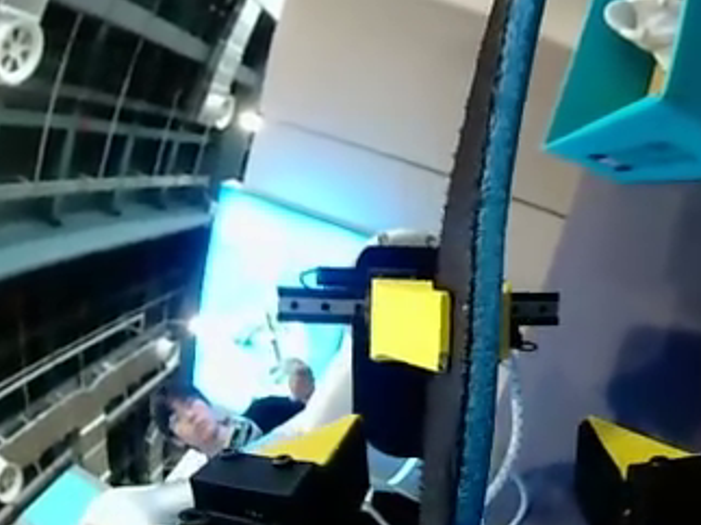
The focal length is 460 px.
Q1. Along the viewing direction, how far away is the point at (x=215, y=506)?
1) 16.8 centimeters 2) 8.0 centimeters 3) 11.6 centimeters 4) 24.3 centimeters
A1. 2)

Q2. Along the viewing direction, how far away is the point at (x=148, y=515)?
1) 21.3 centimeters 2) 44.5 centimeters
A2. 2)

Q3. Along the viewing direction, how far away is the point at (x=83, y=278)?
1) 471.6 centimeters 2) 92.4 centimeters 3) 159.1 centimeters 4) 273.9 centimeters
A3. 1)

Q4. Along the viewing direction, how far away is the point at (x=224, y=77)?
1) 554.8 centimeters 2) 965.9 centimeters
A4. 1)

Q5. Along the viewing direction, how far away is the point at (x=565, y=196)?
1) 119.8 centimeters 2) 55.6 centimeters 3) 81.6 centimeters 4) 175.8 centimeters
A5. 4)

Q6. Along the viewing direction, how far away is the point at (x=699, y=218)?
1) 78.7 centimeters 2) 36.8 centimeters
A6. 2)

